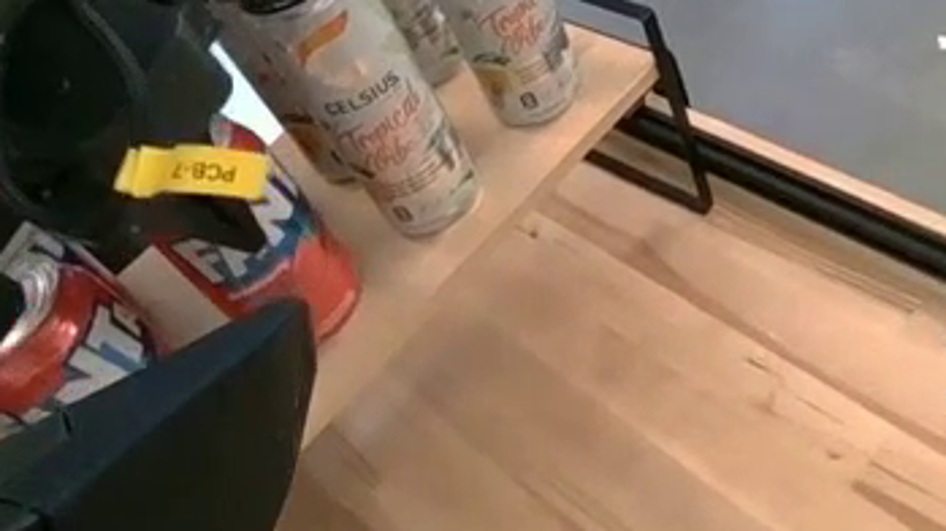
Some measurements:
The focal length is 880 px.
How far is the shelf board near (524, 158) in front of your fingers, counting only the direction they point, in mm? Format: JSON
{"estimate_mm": 372}

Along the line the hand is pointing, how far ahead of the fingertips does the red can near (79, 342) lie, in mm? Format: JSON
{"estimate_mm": 204}

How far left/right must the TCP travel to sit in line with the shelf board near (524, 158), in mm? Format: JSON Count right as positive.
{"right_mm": -39}

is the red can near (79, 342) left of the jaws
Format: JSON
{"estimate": true}

